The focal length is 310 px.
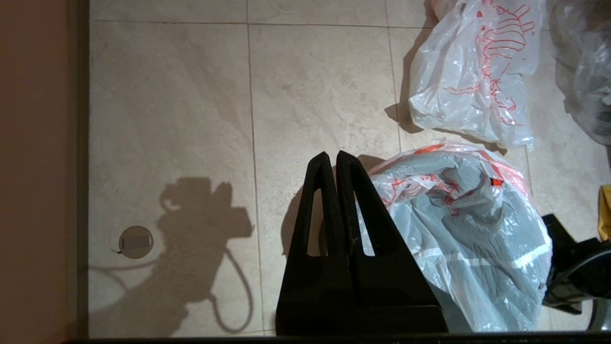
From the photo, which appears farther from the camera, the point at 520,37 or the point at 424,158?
the point at 520,37

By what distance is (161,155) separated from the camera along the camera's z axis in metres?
0.606

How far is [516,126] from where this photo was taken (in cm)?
59.8

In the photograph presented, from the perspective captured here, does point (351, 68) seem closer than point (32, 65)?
No

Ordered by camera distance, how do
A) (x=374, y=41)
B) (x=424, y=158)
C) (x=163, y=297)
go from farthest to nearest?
(x=374, y=41) > (x=163, y=297) > (x=424, y=158)

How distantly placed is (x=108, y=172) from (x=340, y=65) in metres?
0.518

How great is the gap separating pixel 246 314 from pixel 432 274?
0.351m

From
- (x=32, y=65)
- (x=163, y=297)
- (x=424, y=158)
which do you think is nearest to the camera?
(x=424, y=158)

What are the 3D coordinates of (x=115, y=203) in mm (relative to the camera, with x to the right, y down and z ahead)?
(-356, 48, 582)

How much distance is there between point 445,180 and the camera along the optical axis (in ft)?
1.249

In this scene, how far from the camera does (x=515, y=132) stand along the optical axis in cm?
60.2

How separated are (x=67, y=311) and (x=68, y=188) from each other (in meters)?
0.202

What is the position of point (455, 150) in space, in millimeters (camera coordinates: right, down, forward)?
(178, -32, 364)

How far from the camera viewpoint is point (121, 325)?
0.556 meters

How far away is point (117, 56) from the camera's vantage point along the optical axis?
2.023 feet

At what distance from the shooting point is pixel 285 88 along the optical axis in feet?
2.159

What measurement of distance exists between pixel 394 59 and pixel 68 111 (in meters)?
0.652

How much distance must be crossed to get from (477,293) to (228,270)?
0.418 meters

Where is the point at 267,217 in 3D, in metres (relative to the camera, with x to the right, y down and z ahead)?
(-0.075, 0.078, 0.617)

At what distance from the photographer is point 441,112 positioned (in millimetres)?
572

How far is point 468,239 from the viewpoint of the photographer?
40.1 cm

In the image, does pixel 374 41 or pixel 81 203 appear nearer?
pixel 81 203

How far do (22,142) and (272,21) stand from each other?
1.635 ft
